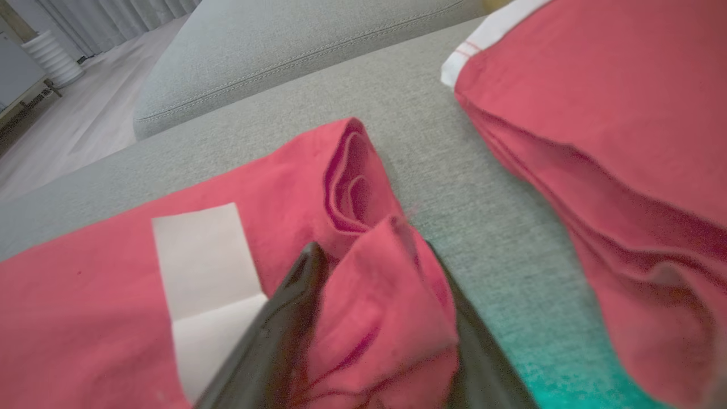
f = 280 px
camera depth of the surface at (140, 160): 203 millimetres
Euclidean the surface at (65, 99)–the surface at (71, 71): 478 millimetres
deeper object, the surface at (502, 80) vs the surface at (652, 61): The surface at (502, 80)
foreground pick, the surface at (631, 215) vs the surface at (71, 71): The surface at (631, 215)
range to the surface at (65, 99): 1954 millimetres
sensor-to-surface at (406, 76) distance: 178 millimetres
